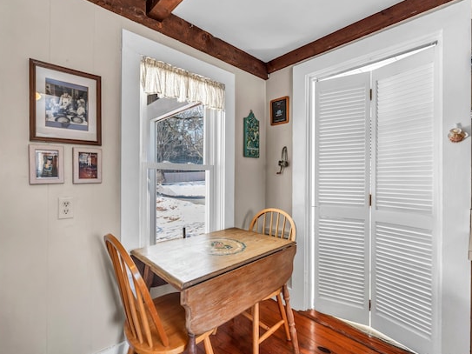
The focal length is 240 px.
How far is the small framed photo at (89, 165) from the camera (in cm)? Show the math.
Edge pixels: (86, 147), (86, 183)
Real span ≈ 21.6 cm
Span in pixels = 183 − 147 = 36 px
Depth = focal length × real span / span in pixels = 240 × 21.6 / 36 = 144.0 cm
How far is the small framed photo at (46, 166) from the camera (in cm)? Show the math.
Edge pixels: (45, 144), (45, 184)
Real span ≈ 21.6 cm
Span in pixels = 184 − 144 = 40 px
Depth = focal length × real span / span in pixels = 240 × 21.6 / 40 = 129.6 cm
